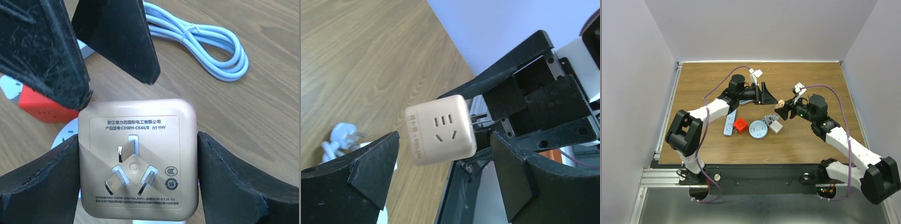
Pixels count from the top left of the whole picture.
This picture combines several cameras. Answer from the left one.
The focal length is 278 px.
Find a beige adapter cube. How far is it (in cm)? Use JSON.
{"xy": [137, 158], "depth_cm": 12.7}
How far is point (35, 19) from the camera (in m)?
0.102
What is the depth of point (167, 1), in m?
0.436
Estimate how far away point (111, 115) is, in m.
0.129
